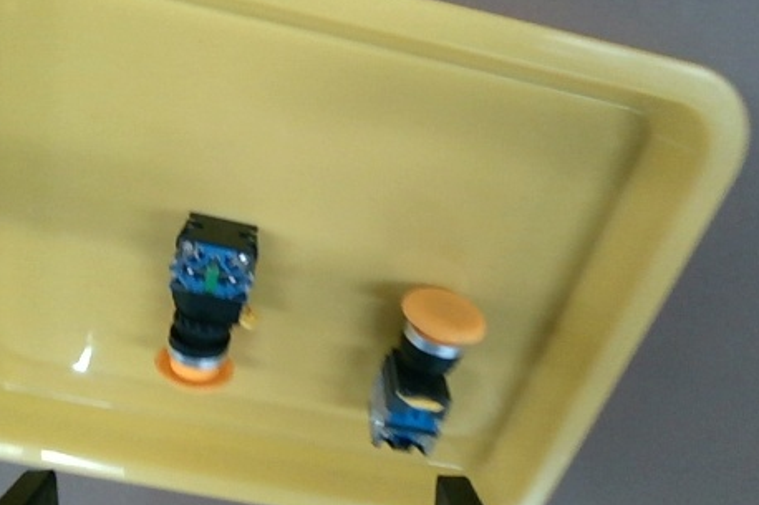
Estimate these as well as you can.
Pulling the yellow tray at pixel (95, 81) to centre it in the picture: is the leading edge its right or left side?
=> right
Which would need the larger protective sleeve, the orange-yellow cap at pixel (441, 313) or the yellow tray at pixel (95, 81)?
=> the yellow tray
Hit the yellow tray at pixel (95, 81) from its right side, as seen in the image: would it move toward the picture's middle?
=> no
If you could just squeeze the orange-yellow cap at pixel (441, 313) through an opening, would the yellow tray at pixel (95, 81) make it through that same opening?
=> no
